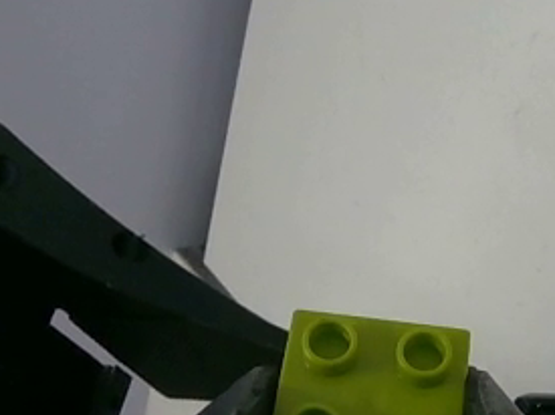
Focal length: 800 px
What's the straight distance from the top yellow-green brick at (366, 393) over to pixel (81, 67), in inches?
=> 22.9 inches
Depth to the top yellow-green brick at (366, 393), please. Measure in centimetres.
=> 12.9 centimetres
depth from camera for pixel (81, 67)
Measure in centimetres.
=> 66.8 centimetres
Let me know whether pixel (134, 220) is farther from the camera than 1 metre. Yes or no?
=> No
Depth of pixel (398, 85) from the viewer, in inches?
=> 19.9 inches
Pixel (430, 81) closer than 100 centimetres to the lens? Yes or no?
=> Yes
